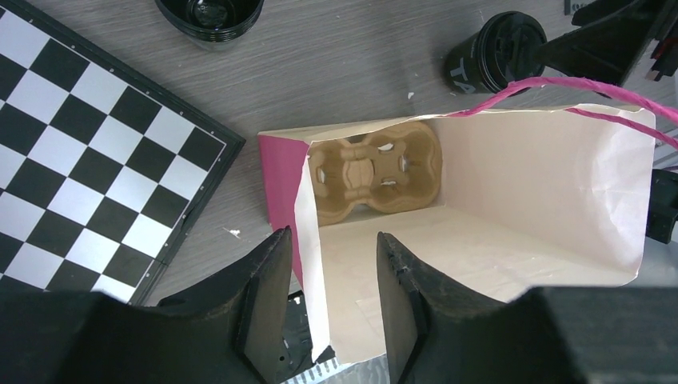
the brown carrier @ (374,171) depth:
41.2 centimetres
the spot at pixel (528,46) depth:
37.3 centimetres
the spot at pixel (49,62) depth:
31.5 centimetres
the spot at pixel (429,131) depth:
41.3 centimetres
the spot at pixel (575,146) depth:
24.9 centimetres
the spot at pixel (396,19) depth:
43.3 centimetres
